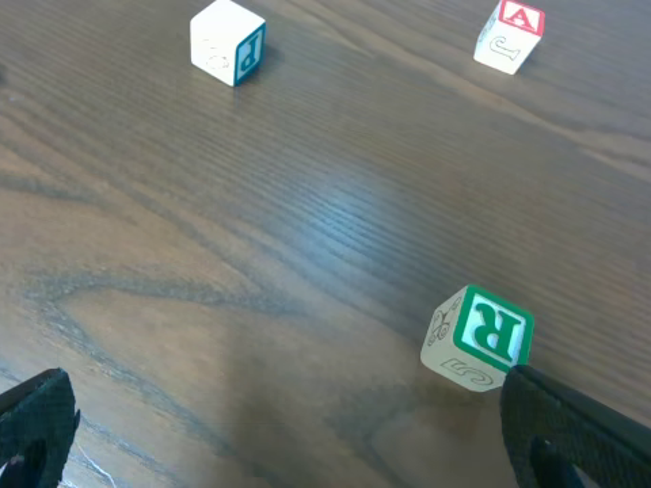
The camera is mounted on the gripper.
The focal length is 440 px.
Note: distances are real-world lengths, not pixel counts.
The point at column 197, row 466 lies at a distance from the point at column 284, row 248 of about 9.9 cm.
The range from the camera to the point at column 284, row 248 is 20.9 cm.
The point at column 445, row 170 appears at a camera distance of 25.5 cm.
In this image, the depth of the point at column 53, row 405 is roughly 8.3 cm.
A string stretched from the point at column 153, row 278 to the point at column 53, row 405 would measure 10.7 cm.
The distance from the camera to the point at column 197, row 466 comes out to 15.9 cm.
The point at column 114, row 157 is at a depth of 21.0 cm.
